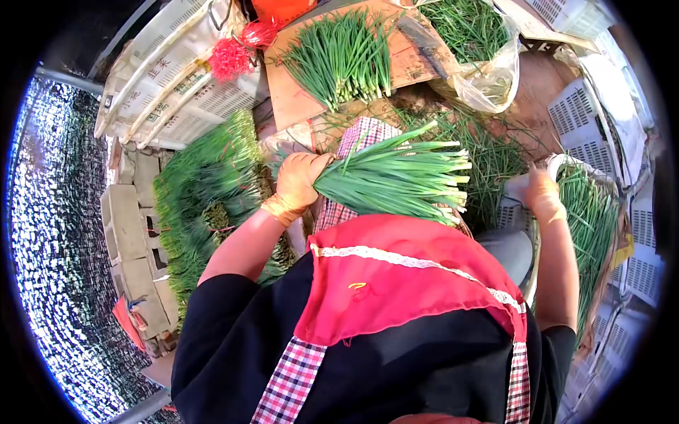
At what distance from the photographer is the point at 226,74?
0.483m

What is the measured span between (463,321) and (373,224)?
132 millimetres

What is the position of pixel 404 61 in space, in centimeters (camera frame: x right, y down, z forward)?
(17.8, -39.9, 48.3)

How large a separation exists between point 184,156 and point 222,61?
0.656 metres

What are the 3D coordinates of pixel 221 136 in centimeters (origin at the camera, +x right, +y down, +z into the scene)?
(-51.7, -30.5, 81.7)

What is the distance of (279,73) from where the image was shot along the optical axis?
57.4 cm

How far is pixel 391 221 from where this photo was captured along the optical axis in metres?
0.227

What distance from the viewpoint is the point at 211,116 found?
0.755 metres

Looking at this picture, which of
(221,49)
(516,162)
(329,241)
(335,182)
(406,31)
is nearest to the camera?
(329,241)

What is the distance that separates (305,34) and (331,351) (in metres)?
0.766

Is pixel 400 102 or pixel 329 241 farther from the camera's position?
pixel 400 102

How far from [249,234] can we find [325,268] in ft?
0.618

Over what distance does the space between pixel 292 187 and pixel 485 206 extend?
64.4 centimetres

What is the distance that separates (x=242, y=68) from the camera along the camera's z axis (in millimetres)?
481

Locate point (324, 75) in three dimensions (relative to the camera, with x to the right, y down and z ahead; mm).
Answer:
(-41, -343, 497)

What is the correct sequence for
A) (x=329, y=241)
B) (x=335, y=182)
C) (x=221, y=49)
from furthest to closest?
(x=221, y=49) > (x=335, y=182) > (x=329, y=241)

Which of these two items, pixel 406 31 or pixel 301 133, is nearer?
pixel 406 31

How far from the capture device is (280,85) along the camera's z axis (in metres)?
0.572

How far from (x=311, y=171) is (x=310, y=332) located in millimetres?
245

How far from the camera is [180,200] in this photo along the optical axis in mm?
885

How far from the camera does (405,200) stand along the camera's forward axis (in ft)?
0.926

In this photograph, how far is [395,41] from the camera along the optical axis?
0.483 metres
